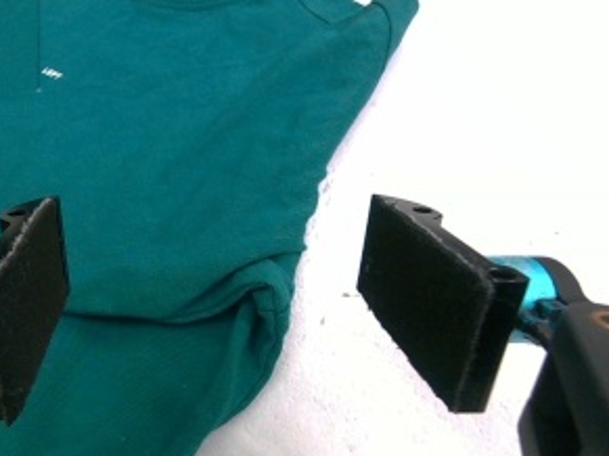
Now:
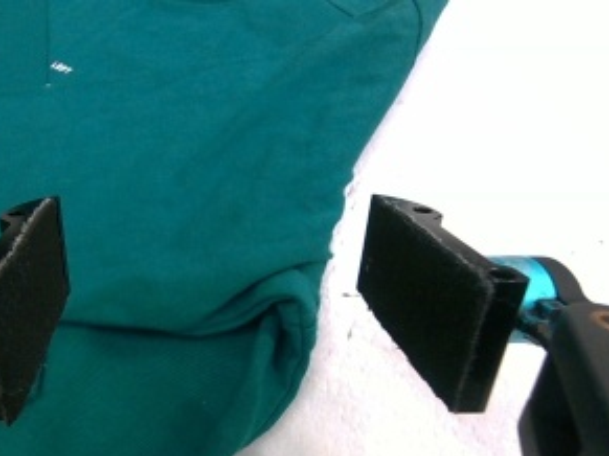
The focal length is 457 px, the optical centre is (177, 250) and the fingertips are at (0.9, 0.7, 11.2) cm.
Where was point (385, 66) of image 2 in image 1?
[357, 70]
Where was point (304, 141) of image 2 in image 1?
[280, 140]
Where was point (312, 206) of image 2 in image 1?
[288, 201]
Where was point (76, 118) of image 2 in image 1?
[65, 121]
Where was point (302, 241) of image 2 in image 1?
[277, 234]
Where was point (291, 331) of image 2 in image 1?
[266, 316]
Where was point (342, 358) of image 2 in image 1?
[315, 343]
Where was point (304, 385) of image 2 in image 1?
[278, 368]
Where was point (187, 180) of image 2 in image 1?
[170, 179]
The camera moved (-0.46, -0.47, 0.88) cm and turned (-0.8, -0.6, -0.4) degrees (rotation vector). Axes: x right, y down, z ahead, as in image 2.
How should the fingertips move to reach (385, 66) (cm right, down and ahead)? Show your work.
Match in image 1: (357, 70)
Lens distortion: small
Corrected for the turn = (357, 70) rotated by (0.8, 0.6, 0.4) degrees = (365, 63)
Disparity in x = 365 - 385 = -20 px
Pixels from centre = 365 - 177 = 188 px
Depth = (focal length * move right - pixels from centre * move ahead) / disparity = (457 * (-0.46) - 188 * 0.88) / (-20) = (-210.22 - 165.44) / (-20) = -375.66 / (-20) = 18.8 cm
Right of the camera = (x - centre x) * depth / focal length = (385 - 177) * 18.8 / 457 = 8.6 cm
Down from the camera = (y - centre y) * depth / focal length = (66 - 250) * 18.8 / 457 = -7.6 cm
From the fingertips = (right, down, depth) - fingertips = (8.6, -7.6, 18.8) - (0.9, 0.7, 11.2) = (7.7, -8.3, 7.6) cm
Would the fingertips close on that exact spot? no
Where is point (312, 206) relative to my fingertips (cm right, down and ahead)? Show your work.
Match in image 1: (288, 201)
Lens distortion: small
Corrected for the turn = (288, 201) rotated by (0.8, 0.6, 0.4) degrees = (294, 195)
Disparity in x = 294 - 312 = -18 px
Pixels from centre = 294 - 177 = 117 px
Depth = (focal length * move right - pixels from centre * move ahead) / disparity = (457 * (-0.46) - 117 * 0.88) / (-18) = (-210.22 - 102.96) / (-18) = -313.18 / (-18) = 17.4 cm
Right of the camera = (x - centre x) * depth / focal length = (312 - 177) * 17.4 / 457 = 5.1 cm
Down from the camera = (y - centre y) * depth / focal length = (206 - 250) * 17.4 / 457 = -1.7 cm
From the fingertips = (right, down, depth) - fingertips = (5.1, -1.7, 17.4) - (0.9, 0.7, 11.2) = (4.2, -2.4, 6.2) cm
Would the fingertips close on that exact spot? no
